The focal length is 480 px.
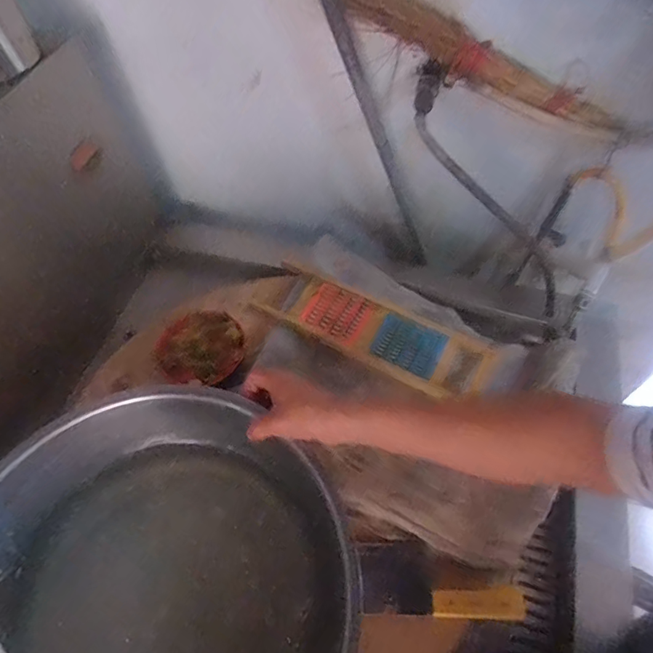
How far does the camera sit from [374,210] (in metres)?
0.814

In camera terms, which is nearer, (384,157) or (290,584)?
(290,584)

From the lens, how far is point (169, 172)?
0.879 m

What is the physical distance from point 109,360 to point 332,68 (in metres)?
0.509

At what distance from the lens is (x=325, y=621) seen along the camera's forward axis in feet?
1.684

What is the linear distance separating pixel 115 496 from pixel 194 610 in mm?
152

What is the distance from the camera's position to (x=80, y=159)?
2.447 feet

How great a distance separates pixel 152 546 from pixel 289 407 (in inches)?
9.58

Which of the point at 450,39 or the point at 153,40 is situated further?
the point at 153,40

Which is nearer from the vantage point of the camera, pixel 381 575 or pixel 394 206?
pixel 381 575

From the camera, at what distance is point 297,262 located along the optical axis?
71.8 cm

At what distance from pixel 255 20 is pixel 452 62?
259mm

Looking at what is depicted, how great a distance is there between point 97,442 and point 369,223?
1.799 ft

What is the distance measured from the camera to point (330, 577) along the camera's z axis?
1.757 feet

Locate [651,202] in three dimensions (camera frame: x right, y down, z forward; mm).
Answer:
(490, -187, 705)

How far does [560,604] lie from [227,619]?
1.314 feet

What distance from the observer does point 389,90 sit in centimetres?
63.2

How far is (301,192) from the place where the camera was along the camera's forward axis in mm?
851

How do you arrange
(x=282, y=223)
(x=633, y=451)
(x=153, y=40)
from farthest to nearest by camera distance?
1. (x=282, y=223)
2. (x=153, y=40)
3. (x=633, y=451)

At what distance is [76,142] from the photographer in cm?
73.1

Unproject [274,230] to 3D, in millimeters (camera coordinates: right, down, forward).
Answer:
(-103, -190, 939)

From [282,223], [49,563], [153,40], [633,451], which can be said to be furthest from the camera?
[282,223]

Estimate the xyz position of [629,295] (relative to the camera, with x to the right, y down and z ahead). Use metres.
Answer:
(0.555, -0.057, 0.860)
